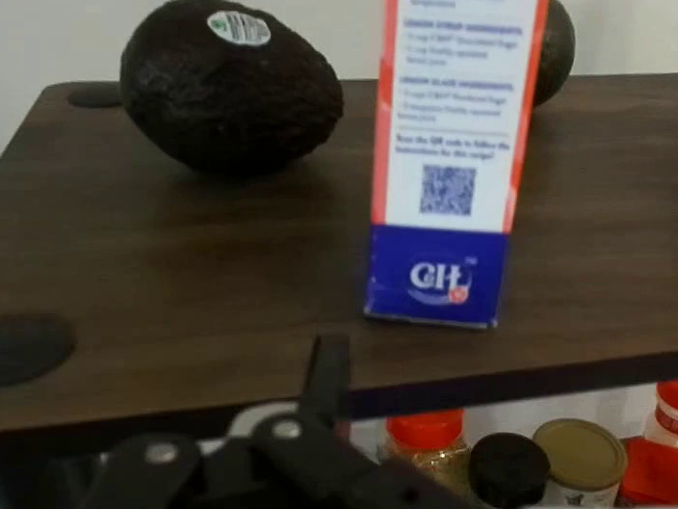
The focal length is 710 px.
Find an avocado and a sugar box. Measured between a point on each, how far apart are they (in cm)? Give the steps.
Avocado: pixel (227, 93), depth ≈ 25.7 cm
Sugar box: pixel (444, 164), depth ≈ 18.6 cm
Difference across the image ≈ 8.5 cm
Depth difference = 25.7 - 18.6 = 7.1 cm
Straight-line distance = sqrt(difference across the image^2 + depth difference^2) = sqrt(8.5^2 + 7.1^2) = 11.1 cm
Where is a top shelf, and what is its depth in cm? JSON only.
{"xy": [197, 275], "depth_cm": 22.2}
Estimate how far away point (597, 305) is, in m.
0.22
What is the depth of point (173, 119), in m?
0.26
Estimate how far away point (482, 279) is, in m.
0.20
